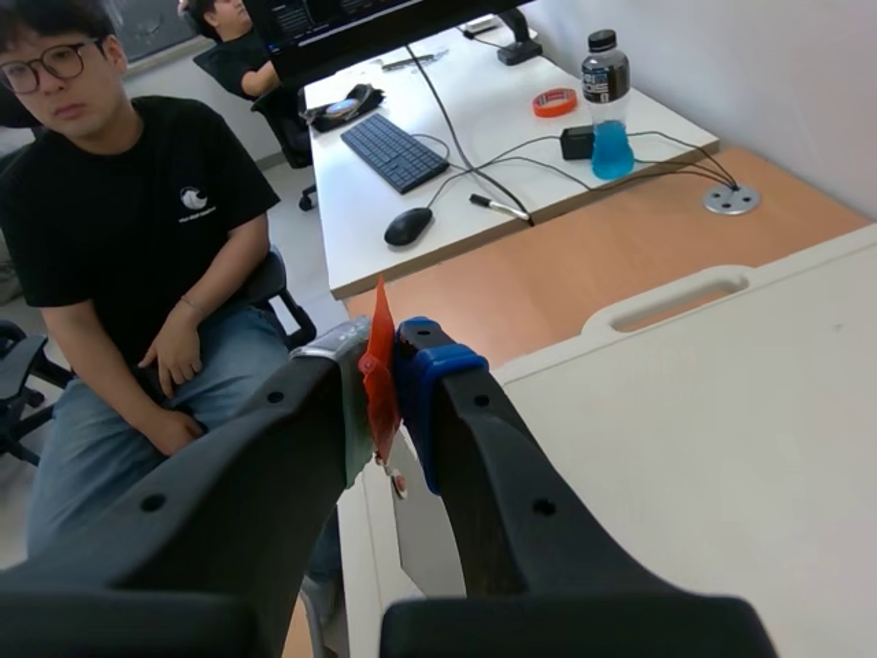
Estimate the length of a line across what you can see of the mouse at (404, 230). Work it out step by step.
True size ≈ 9.3 cm
Edges: (390, 245), (426, 209)
Size in pixels = √((426 − 390)² + (245 − 209)²) = 51 px
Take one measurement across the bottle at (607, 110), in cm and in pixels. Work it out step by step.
True size ≈ 22.5 cm
Edges: (604, 30), (610, 178)
Size in pixels = √((610 − 604)² + (178 − 30)²) = 148 px
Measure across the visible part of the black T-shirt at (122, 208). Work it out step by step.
True size ≈ 49.3 cm
Edges: (37, 307), (209, 109)
Size in pixels = √((209 − 37)² + (307 − 109)²) = 262 px
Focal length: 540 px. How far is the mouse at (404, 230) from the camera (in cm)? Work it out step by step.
Depth = focal length × true size ÷ size in pixels = 540 × 9.3 ÷ 51 = 98.5 cm
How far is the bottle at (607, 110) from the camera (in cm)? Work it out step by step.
Depth = focal length × true size ÷ size in pixels = 540 × 22.5 ÷ 148 = 82.1 cm
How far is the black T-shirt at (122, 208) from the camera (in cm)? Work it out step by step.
Depth = focal length × true size ÷ size in pixels = 540 × 49.3 ÷ 262 = 101.6 cm
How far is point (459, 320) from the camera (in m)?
0.76
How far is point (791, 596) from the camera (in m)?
0.25
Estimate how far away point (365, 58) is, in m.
1.17
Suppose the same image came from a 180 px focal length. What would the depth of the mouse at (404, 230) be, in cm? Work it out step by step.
Depth = focal length × true size ÷ size in pixels = 180 × 9.3 ÷ 51 = 32.8 cm
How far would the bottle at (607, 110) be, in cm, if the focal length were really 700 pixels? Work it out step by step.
Depth = focal length × true size ÷ size in pixels = 700 × 22.5 ÷ 148 = 106.4 cm
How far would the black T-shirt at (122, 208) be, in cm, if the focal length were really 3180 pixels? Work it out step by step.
Depth = focal length × true size ÷ size in pixels = 3180 × 49.3 ÷ 262 = 598.4 cm
